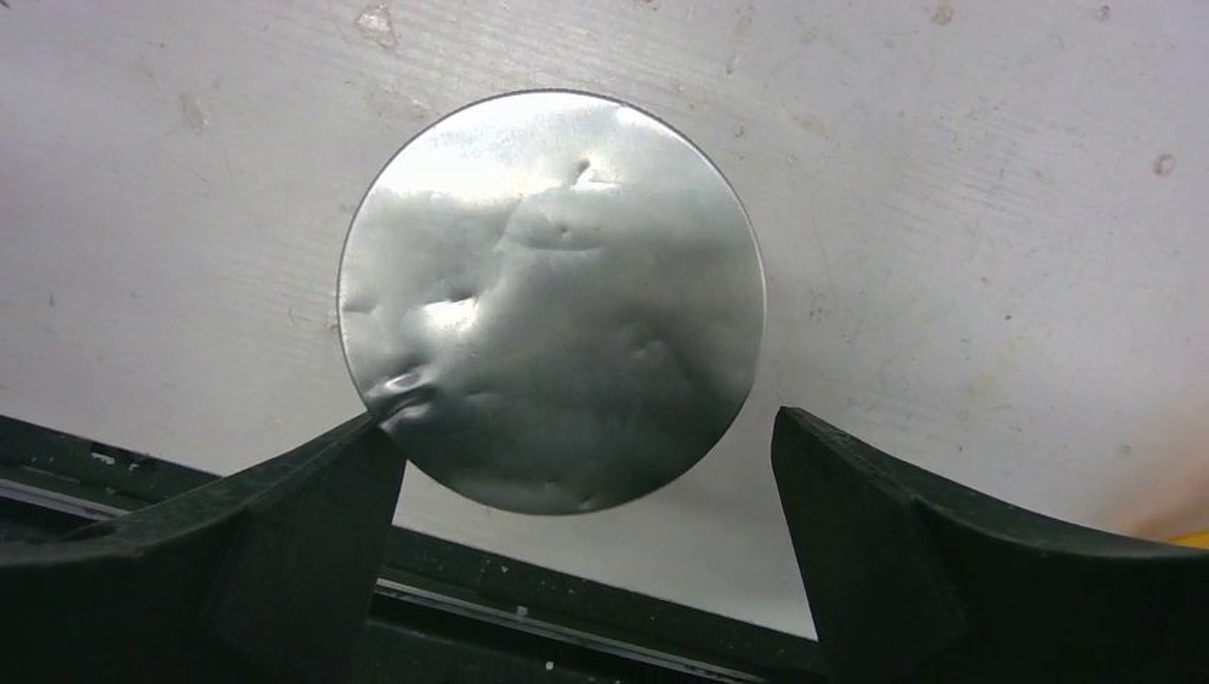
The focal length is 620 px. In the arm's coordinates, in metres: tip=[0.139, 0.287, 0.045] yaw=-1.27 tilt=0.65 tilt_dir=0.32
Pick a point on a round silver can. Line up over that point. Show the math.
Round silver can: pixel (552, 295)
Where the gripper would land: (587, 417)
Gap right in the image ≈ -0.005 m
Gap up in the image ≈ 0.034 m
Image right, in the arm's axes = (cos(yaw), sin(yaw)) = (cos(-1.27), sin(-1.27)) = (0.296, -0.955)
Image up, in the arm's axes = (-sin(yaw), cos(yaw)) = (0.955, 0.296)
Move = gap right × image right + gap up × image up = -0.005 × (0.296, -0.955) + 0.034 × (0.955, 0.296) = (0.031, 0.015) m
Goal = tip + move = (0.139, 0.287) + (0.031, 0.015) = (0.170, 0.302) m
Length of the move = √(0.031² + 0.015²) = 0.034 m
Lined up to begin with (within 0.02 m)? 0.034 ≥ 0.02, so no
